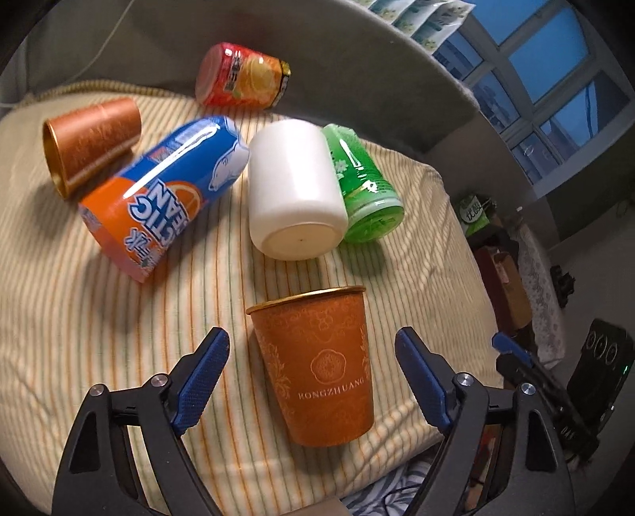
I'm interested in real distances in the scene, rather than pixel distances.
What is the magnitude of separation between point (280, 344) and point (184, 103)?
0.288 meters

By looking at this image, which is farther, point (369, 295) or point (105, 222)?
point (369, 295)

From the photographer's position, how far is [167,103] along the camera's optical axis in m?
0.203

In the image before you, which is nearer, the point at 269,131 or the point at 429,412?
the point at 429,412

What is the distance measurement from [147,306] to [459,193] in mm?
767

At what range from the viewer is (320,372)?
0.108 metres

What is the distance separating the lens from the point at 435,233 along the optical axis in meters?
0.327

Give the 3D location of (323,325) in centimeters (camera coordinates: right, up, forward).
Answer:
(0.5, -2.8, 11.1)

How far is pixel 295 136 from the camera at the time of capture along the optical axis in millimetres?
163

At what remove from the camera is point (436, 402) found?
6.5 cm

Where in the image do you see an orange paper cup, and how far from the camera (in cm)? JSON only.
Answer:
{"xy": [322, 365], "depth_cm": 10.9}

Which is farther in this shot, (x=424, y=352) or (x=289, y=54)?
(x=289, y=54)

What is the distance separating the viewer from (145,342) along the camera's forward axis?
0.394 feet

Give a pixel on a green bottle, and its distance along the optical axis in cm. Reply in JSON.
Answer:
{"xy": [363, 187], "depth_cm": 19.6}

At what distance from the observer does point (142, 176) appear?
10.3cm

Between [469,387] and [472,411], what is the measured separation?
1.2 cm

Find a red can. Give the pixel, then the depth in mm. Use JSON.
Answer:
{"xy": [242, 77], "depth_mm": 197}

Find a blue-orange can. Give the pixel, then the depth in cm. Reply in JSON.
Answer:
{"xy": [167, 195], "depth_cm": 11.4}

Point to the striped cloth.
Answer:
(79, 298)

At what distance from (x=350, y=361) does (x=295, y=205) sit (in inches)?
3.60

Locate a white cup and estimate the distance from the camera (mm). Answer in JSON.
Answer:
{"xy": [296, 191], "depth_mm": 144}

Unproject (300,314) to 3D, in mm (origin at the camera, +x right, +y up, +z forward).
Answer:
(-6, -23, 111)

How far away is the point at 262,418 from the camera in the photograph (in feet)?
0.438
